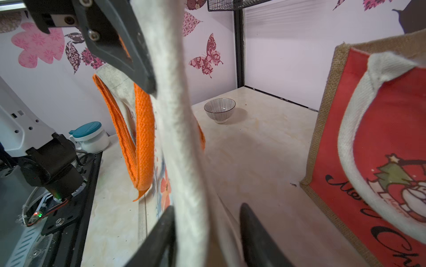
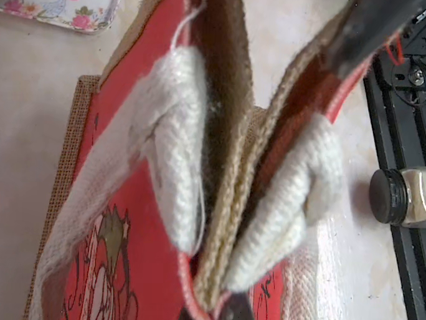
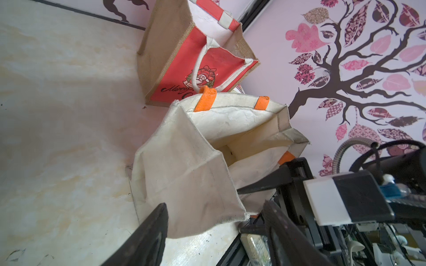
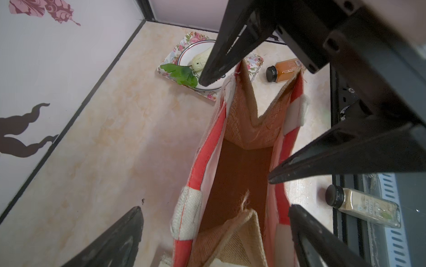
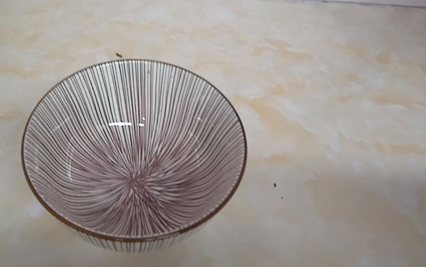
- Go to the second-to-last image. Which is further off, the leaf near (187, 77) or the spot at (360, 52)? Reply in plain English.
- In terms of distance to the camera, between the leaf near (187, 77) and the spot at (360, 52) the larger belongs to the leaf near (187, 77).
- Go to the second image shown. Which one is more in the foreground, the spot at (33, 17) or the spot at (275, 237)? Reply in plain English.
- Of the spot at (33, 17) and the spot at (275, 237), the shallower in depth is the spot at (275, 237).
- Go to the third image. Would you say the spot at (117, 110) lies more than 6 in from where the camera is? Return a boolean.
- True
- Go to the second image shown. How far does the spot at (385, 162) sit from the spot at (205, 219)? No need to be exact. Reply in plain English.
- The straight-line distance between the spot at (205, 219) and the spot at (385, 162) is 14 in.
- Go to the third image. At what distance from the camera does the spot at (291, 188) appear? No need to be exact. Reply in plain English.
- The estimated depth of the spot at (291, 188) from the camera is 8 in.
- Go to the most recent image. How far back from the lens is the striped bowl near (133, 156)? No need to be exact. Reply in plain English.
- Seen from the camera, the striped bowl near (133, 156) lies at a depth of 8 in.
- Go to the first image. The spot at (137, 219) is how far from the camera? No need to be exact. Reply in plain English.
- The depth of the spot at (137, 219) is 12 in.
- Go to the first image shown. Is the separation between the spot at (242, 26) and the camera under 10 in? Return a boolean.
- False
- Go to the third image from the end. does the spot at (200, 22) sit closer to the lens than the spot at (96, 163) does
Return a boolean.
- False
